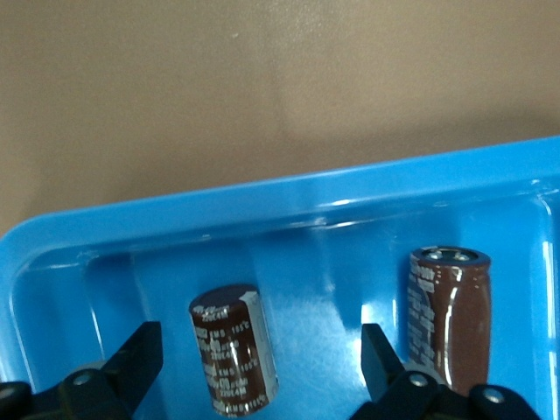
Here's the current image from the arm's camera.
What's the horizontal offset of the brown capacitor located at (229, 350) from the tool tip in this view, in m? Maybe 0.010 m to the left.
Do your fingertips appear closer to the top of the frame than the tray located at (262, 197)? No.
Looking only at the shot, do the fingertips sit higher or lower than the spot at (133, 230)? The fingertips are lower in the shot.
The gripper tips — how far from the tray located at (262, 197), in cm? Looks like 8.1 cm.
